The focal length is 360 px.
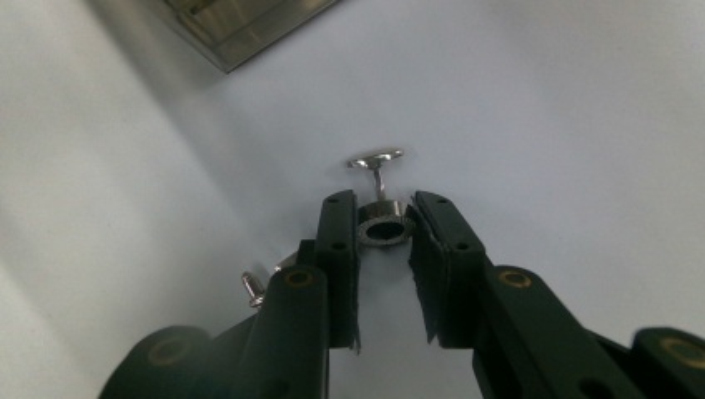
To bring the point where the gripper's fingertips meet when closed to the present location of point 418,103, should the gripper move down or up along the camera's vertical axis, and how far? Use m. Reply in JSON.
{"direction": "up", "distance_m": 0.035}

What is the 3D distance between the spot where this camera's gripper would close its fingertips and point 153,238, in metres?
0.071

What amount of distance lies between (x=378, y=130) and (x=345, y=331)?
5.9 cm

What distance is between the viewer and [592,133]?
0.106m

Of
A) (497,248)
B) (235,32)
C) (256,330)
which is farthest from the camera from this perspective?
(497,248)

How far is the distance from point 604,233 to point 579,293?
0.020m

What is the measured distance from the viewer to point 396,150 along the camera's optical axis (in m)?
0.108

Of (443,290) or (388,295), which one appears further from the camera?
(388,295)

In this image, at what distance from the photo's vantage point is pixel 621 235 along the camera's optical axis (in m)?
0.108

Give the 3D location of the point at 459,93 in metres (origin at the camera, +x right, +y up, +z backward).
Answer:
(0.032, 0.031, -0.106)

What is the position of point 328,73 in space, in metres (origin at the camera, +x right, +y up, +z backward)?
(-0.007, 0.037, -0.107)

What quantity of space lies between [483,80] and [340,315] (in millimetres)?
78

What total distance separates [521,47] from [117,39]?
120mm

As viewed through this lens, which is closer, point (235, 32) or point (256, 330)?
point (256, 330)

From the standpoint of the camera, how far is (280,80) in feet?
0.352

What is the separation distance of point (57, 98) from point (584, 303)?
173mm

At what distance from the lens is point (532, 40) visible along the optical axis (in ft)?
0.342

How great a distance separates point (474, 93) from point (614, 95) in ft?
0.133

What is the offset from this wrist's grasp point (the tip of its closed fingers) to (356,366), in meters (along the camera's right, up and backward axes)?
(-0.007, -0.046, -0.001)

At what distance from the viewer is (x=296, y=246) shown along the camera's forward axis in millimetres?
111

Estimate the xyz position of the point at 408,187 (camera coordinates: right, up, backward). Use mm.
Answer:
(17, 4, -109)

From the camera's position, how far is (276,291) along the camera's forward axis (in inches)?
2.55

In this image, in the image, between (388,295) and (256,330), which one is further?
(388,295)

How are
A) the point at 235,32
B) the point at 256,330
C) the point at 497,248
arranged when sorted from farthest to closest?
1. the point at 497,248
2. the point at 235,32
3. the point at 256,330

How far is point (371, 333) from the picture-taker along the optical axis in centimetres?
11.3

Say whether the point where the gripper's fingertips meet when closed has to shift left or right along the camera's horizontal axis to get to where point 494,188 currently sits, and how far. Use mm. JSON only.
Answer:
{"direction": "right", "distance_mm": 34}

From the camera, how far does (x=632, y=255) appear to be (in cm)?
10.8
